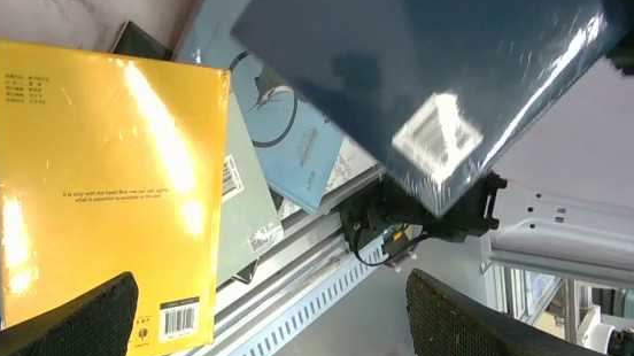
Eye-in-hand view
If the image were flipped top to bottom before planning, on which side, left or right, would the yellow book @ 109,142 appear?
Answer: left
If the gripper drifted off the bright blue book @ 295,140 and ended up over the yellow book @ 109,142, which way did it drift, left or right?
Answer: left
